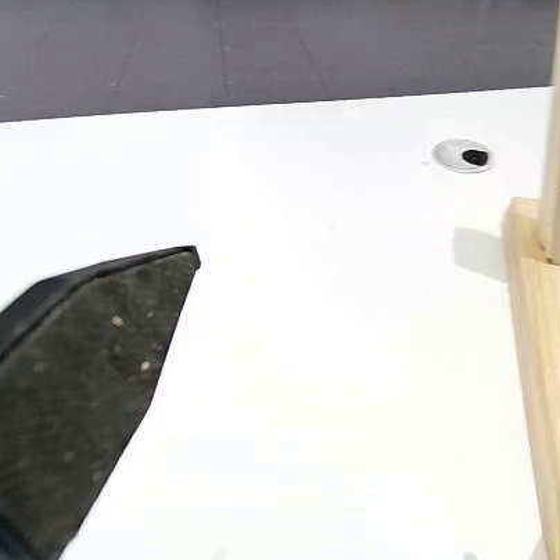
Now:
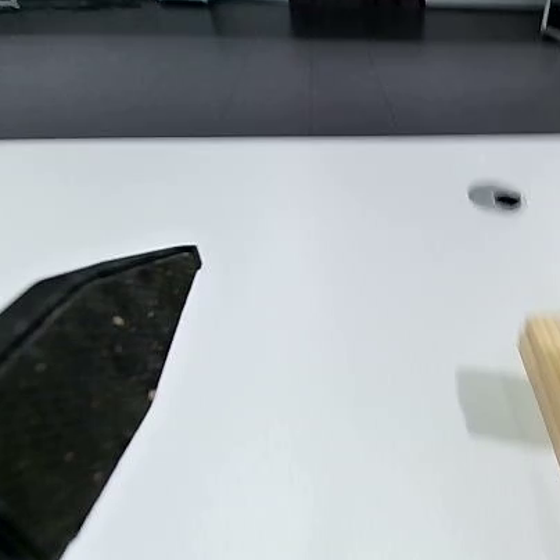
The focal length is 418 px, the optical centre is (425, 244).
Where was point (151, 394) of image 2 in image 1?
on the gripper
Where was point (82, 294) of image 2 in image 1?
on the gripper
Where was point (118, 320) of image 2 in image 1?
on the gripper
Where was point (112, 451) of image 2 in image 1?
on the gripper
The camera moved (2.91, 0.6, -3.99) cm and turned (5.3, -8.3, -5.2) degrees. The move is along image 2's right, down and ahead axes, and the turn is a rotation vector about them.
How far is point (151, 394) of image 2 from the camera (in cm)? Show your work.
Match in image 1: it moves with the camera, so can't triangulate
Depth: about 8.2 cm
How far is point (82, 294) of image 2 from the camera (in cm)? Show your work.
Match in image 1: it moves with the camera, so can't triangulate
Depth: about 6.5 cm
